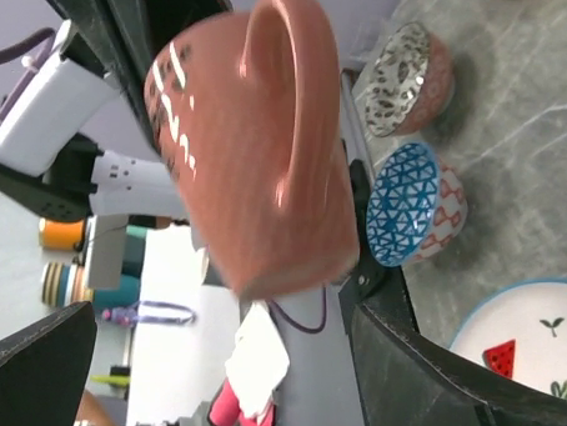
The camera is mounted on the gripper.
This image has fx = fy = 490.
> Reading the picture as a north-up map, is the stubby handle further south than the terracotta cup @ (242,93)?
No.
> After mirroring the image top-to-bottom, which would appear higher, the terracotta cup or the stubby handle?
The terracotta cup.
